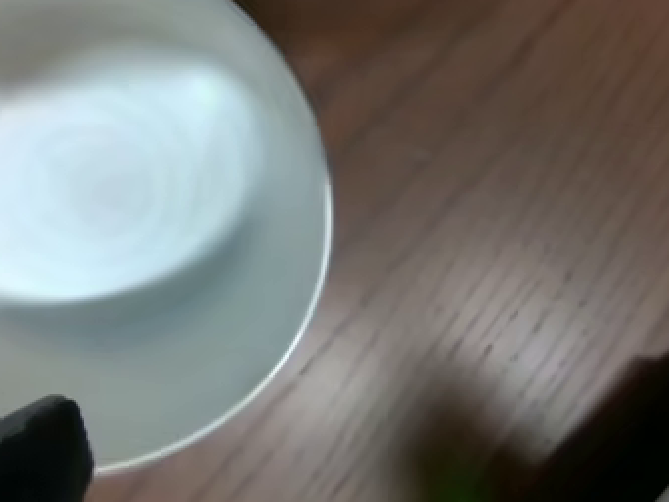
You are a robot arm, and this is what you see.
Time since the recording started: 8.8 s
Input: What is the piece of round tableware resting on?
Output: The pale bowl is on a brown wood-grain surface.
Input: Compute the depth of the round white bowl located at (46, 184) in camera coordinates.
Output: approximately 7.0 inches
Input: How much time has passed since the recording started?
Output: 8.8 s
Input: How far are the spot at (130, 255) and the round white bowl located at (46, 184) from each other?
Output: approximately 1.1 inches
Input: What's the as-the-crow-flies distance from the spot at (92, 230) to the spot at (2, 106)?
Output: approximately 1.5 inches
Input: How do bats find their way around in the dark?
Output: Many bats make high-pitched sounds and listen for the echoes.
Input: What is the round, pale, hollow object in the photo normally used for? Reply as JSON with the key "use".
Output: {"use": "holding food"}
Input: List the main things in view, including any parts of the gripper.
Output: pale bowl, wooden surface, dark gripper fingers
